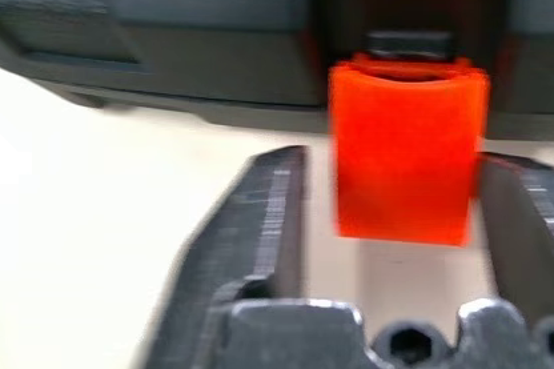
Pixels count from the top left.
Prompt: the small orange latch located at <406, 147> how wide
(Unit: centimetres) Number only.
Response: 2.9

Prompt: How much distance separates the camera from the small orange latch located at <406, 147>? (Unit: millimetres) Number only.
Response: 107

